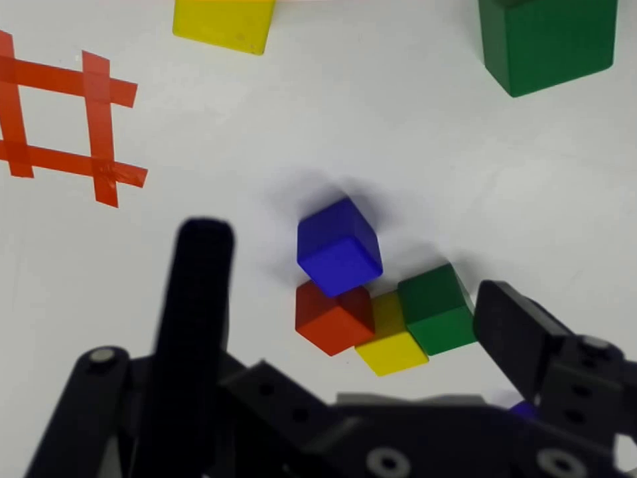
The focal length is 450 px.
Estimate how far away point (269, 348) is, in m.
0.490
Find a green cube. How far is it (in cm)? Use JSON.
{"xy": [547, 37], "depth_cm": 23.2}
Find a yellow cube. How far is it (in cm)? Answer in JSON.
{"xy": [391, 352], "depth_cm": 39.9}
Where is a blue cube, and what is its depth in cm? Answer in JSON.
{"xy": [338, 239], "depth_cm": 32.8}
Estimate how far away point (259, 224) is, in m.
0.383
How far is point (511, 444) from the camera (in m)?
0.076
